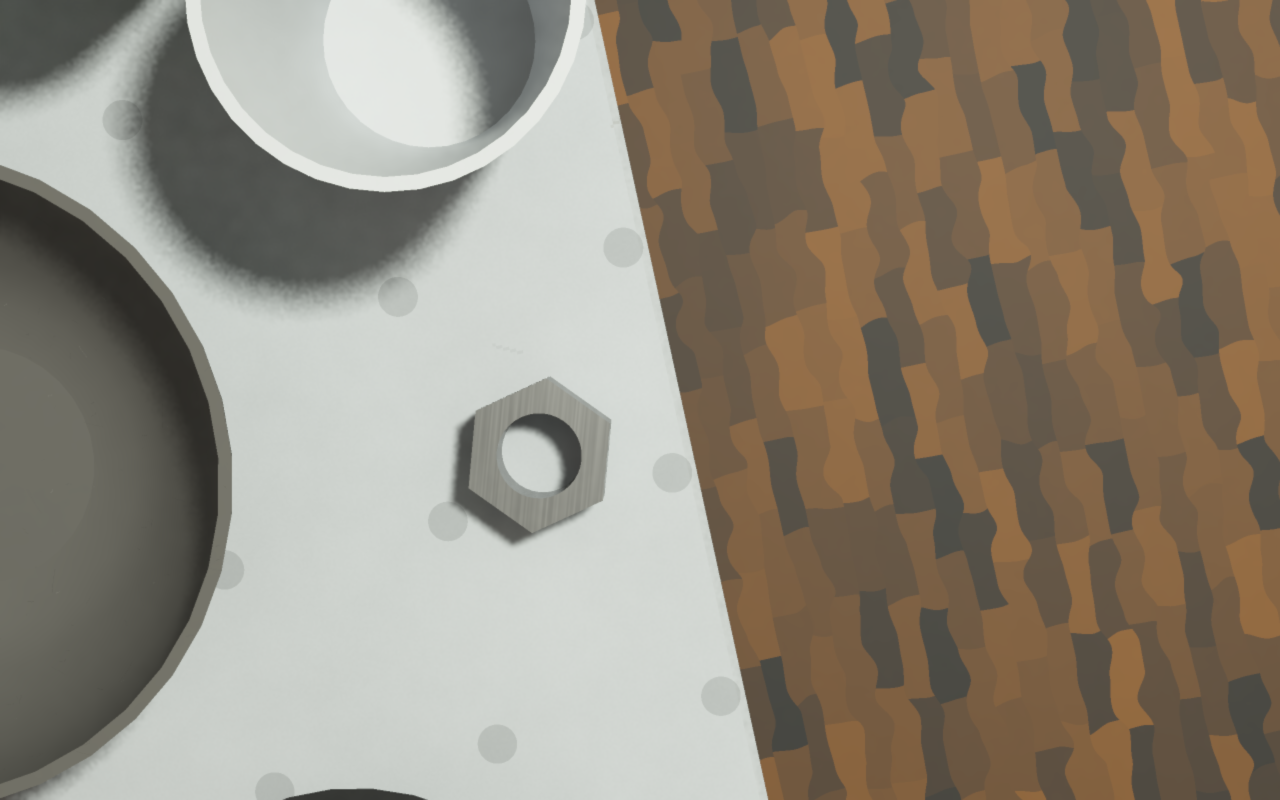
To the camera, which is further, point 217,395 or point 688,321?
point 688,321

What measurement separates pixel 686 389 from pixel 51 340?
794 millimetres

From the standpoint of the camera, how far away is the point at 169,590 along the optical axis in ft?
1.604

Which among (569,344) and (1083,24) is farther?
(1083,24)

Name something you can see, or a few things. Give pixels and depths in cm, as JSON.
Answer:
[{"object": "nut", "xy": [520, 498], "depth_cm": 49.6}]

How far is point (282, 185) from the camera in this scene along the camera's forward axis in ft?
1.673

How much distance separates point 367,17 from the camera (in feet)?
1.654

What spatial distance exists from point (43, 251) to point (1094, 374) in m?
0.893

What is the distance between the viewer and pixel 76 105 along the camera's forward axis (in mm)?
510

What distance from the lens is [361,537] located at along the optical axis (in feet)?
1.685

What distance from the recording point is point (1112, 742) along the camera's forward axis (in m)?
1.288

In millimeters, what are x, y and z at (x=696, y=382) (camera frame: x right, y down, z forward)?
(35, -11, 1281)

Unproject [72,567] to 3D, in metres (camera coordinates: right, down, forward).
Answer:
(-0.139, 0.041, 0.510)

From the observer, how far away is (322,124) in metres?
0.471

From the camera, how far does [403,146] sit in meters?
0.499

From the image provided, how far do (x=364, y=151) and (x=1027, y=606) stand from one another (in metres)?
0.889

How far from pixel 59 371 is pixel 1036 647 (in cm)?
88.3

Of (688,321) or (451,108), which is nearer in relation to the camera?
(451,108)
